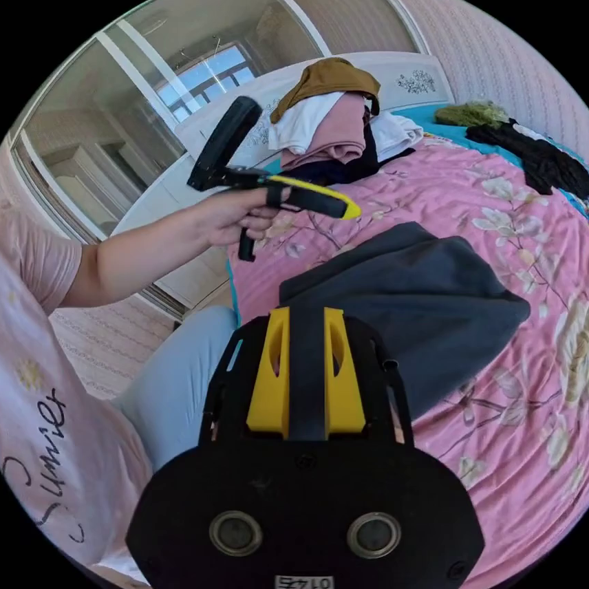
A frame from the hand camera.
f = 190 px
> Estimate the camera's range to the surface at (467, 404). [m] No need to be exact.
approximately 0.12 metres
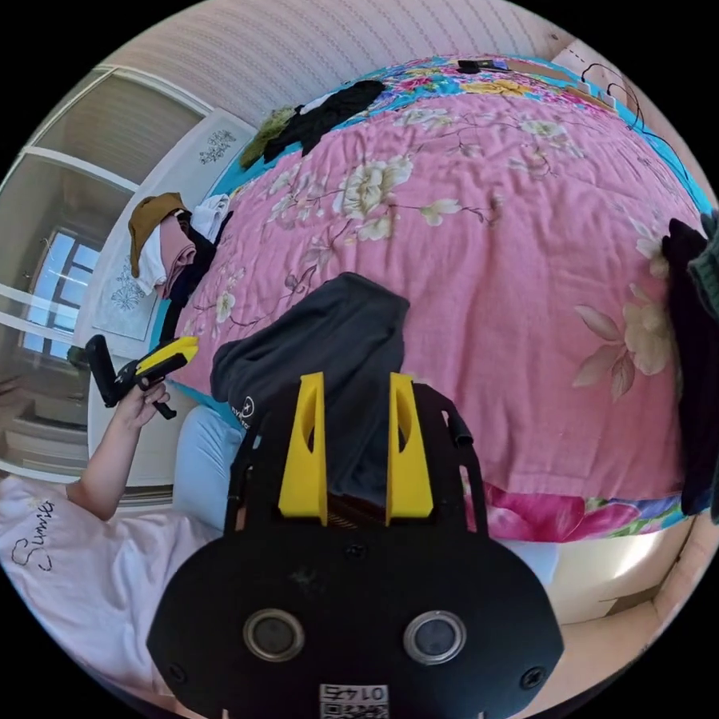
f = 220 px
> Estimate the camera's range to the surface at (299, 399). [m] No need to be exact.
approximately 0.09 metres
